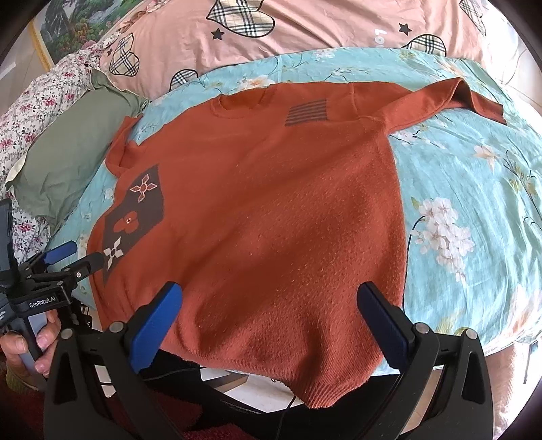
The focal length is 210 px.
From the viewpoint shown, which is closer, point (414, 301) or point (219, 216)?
point (414, 301)

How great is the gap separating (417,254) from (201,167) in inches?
12.35

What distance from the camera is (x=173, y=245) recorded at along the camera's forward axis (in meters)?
0.244

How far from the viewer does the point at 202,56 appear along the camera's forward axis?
19.55 inches

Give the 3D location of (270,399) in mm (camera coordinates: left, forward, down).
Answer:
(-9, 669, 770)

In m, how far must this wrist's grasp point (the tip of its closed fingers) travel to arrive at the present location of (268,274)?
0.041

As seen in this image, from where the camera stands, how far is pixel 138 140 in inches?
20.21

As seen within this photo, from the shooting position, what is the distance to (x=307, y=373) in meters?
0.140

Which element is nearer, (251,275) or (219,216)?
(251,275)

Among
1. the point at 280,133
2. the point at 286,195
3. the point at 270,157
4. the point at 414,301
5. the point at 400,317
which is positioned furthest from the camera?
the point at 280,133

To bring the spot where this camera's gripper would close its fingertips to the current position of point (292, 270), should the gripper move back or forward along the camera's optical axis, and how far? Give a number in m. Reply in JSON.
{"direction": "forward", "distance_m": 0.032}

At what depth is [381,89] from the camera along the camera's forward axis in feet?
0.944

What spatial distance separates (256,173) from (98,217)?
0.374 meters

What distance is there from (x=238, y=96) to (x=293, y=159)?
293mm

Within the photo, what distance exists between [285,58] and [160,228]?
0.571m

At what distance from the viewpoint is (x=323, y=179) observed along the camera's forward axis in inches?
7.72

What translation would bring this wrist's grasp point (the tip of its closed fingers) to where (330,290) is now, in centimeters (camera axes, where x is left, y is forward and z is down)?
(-4.3, 1.2, 1.2)

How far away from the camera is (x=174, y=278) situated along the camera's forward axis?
0.702 ft

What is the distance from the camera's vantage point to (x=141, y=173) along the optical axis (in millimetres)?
354

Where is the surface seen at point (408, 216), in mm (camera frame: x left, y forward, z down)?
(-127, 159, -6)

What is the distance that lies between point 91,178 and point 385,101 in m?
0.827

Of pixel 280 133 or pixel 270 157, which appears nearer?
pixel 270 157

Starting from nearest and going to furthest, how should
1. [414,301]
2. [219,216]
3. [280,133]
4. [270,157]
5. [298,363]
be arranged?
1. [414,301]
2. [298,363]
3. [219,216]
4. [270,157]
5. [280,133]

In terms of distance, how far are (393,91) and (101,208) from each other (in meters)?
0.650

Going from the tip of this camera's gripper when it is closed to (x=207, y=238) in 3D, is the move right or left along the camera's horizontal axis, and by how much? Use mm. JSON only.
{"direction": "left", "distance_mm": 69}

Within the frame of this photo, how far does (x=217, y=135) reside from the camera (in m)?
0.364

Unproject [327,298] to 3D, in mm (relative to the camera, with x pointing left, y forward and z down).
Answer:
(-42, 139, 54)
